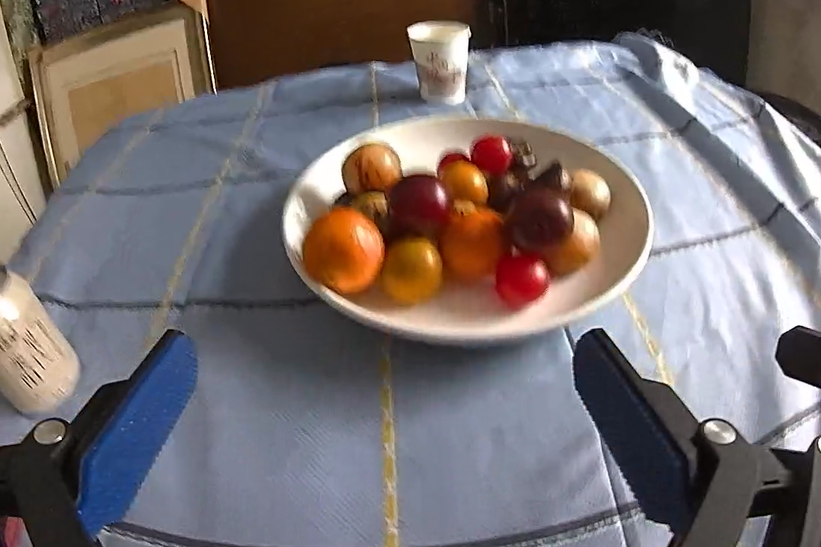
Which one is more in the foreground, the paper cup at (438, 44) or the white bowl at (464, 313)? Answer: white bowl
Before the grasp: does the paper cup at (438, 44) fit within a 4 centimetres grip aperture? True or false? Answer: false
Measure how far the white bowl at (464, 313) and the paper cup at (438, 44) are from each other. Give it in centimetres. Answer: 33.3
